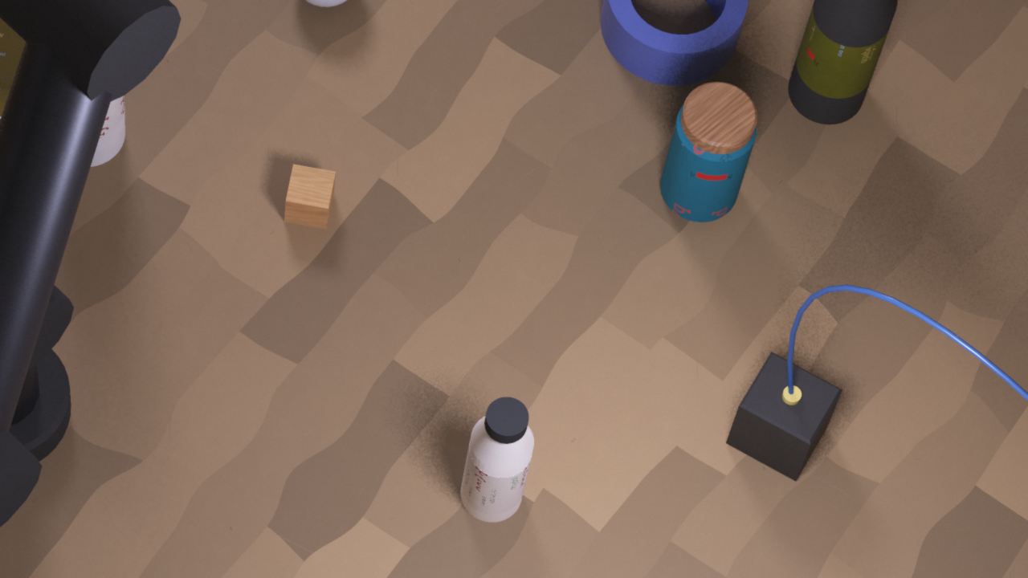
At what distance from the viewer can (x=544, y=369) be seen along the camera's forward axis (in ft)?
8.234

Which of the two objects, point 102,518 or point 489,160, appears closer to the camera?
point 102,518

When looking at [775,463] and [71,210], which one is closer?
[71,210]

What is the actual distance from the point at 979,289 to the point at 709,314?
0.691ft

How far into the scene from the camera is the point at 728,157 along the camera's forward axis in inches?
98.04

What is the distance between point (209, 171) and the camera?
2.561m

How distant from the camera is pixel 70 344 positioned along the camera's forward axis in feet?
8.149

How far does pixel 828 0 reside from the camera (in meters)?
2.507

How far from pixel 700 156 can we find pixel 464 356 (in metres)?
0.229

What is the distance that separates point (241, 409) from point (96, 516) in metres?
0.134

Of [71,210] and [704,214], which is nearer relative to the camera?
[71,210]

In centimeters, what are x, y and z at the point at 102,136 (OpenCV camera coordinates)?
(-30.7, -11.3, 252.0)

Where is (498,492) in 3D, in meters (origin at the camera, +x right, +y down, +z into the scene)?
(-0.011, 0.145, 2.402)

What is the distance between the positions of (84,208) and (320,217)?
0.581 feet

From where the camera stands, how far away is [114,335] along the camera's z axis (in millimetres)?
2490

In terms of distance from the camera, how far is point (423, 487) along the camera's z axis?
2.457 metres

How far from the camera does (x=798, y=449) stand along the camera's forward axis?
8.014 feet
